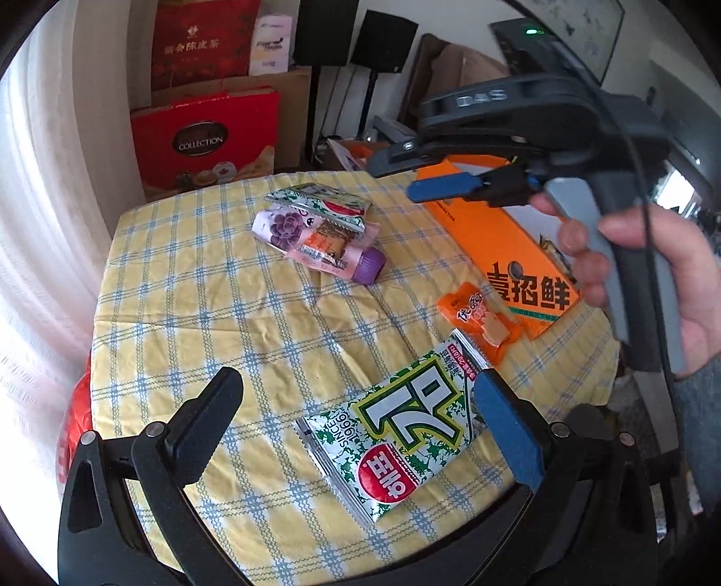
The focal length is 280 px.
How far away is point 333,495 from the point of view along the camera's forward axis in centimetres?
13.2

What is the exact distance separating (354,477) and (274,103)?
1.926 ft

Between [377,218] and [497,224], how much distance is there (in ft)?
0.432

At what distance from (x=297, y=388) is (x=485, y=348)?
155 millimetres

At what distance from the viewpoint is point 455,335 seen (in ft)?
0.677

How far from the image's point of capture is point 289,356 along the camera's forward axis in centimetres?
18.4

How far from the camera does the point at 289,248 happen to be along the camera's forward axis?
226mm

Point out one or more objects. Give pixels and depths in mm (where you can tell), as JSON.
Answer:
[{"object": "checked tablecloth", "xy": [203, 280], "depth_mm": 210}, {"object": "orange snack packet", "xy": [480, 320], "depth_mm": 226}, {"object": "orange box", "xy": [505, 253], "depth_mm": 245}, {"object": "curtain", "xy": [50, 180]}]

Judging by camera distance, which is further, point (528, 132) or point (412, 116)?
point (412, 116)

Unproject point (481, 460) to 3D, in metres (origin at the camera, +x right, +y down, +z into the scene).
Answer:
(0.087, 0.119, 0.156)

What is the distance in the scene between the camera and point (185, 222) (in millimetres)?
247

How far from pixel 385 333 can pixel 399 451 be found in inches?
3.57

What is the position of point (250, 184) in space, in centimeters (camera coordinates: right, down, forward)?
(-12.9, -12.8, 30.0)

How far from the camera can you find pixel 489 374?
0.323ft

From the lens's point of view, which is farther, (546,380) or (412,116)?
(412,116)

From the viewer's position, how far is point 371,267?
0.224 meters

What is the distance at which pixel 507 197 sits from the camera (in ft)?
0.571

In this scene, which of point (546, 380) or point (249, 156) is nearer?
point (546, 380)
